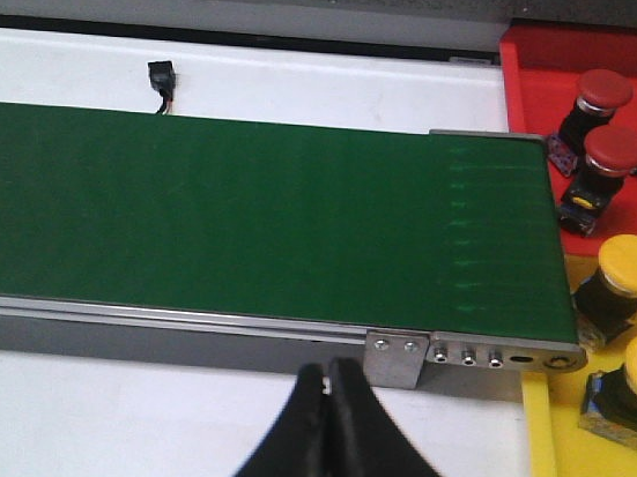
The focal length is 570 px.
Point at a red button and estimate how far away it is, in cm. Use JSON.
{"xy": [605, 88], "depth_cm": 39.9}
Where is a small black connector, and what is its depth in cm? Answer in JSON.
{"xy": [161, 71], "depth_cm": 50.4}
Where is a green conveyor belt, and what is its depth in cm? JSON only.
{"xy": [394, 230], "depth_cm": 33.6}
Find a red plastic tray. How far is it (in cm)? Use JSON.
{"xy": [543, 56], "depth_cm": 51.6}
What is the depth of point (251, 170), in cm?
36.2
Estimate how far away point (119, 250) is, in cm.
32.6
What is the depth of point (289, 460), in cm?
7.8
